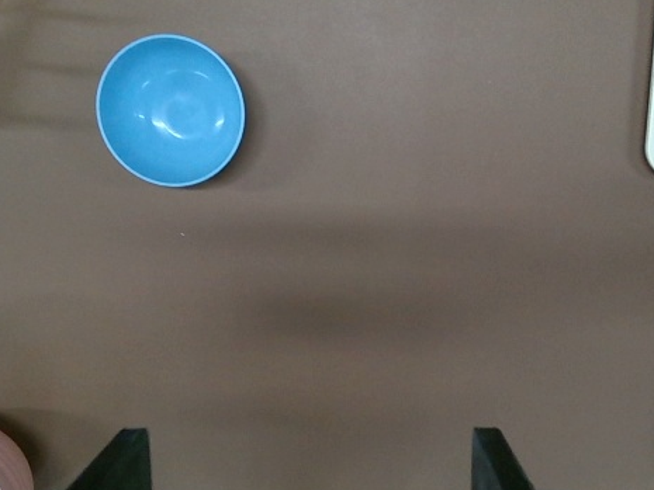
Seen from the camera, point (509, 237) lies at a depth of 55.7 cm.
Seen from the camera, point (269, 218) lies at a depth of 56.7 cm.
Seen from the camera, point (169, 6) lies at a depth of 52.6 cm.
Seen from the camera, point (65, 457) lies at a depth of 64.4 cm.
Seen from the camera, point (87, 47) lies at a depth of 53.9 cm.
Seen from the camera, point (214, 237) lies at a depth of 57.5 cm.
